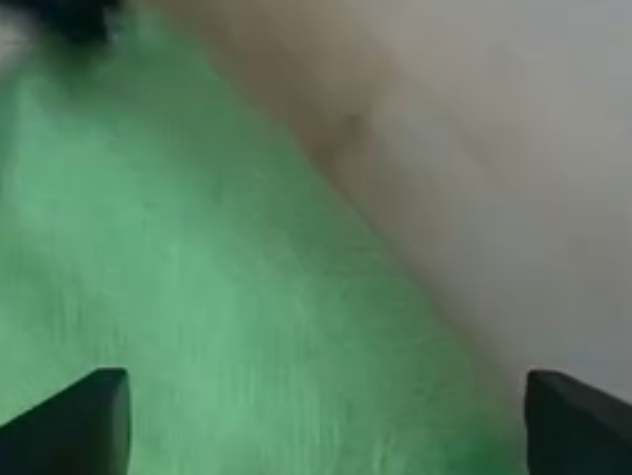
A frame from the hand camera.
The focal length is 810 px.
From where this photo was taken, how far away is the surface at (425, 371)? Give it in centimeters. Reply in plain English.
Somewhere near 13.1 centimeters.
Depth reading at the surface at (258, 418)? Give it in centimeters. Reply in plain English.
14.2 centimeters, roughly.
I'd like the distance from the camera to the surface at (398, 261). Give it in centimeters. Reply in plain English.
Looks like 14.4 centimeters.
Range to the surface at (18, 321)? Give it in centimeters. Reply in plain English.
17.6 centimeters or so.
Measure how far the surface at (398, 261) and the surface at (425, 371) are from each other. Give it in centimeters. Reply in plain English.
Best guess: 2.2 centimeters.
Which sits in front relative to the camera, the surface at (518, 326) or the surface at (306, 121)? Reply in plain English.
The surface at (518, 326) is the nearer one.
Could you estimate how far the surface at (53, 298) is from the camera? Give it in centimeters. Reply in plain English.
It's 17.3 centimeters away.
